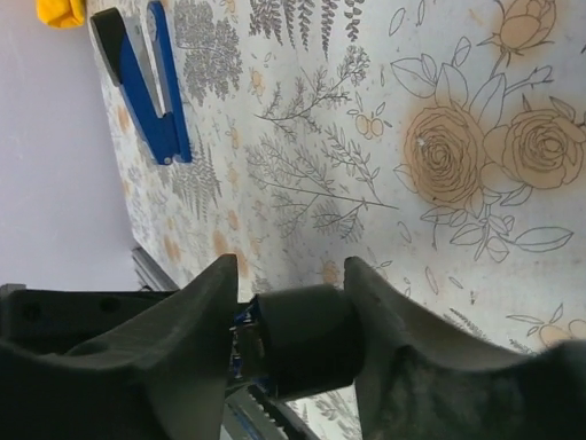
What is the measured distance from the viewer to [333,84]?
224 mm

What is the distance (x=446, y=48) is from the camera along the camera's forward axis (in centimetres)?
16.2

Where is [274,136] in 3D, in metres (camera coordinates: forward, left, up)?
(0.288, 0.012, 0.054)

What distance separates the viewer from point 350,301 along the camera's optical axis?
0.122 m

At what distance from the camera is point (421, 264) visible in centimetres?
20.4

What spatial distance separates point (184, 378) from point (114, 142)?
2.549 feet

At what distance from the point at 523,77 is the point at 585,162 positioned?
33 mm

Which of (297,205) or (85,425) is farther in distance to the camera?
(297,205)

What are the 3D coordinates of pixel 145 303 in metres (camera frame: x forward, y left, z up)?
(0.223, 0.073, -0.041)

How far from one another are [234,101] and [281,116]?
6.6cm

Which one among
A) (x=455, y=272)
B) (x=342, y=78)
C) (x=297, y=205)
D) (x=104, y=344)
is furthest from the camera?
(x=297, y=205)

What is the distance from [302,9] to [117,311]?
0.583ft

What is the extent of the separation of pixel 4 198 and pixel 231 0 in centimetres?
67.1

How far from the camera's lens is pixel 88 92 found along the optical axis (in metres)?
0.795

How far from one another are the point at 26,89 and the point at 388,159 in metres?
0.757

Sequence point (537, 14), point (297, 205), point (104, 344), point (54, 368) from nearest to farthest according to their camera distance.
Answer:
point (54, 368)
point (104, 344)
point (537, 14)
point (297, 205)

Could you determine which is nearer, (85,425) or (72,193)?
(85,425)

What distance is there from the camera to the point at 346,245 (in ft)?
0.819

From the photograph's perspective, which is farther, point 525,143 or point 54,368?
point 525,143

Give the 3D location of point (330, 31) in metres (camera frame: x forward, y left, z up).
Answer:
(0.214, -0.018, 0.091)

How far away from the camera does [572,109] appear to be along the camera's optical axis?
13.1 centimetres

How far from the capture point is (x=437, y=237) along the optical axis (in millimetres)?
191

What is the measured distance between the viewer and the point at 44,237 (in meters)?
0.818
